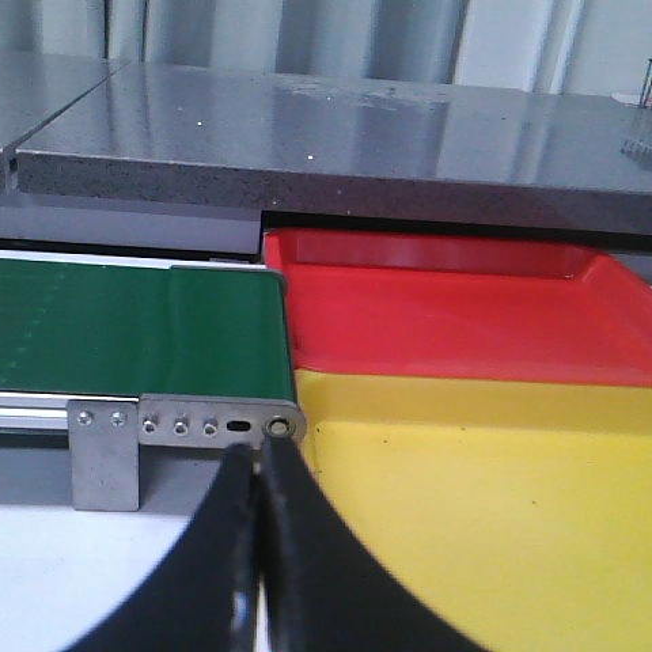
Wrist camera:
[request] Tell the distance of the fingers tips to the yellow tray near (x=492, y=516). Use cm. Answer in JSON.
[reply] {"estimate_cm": 28.0}
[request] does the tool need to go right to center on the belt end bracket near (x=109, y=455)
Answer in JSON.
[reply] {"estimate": false}
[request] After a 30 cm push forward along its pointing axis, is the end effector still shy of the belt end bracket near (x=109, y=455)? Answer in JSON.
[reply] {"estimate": false}
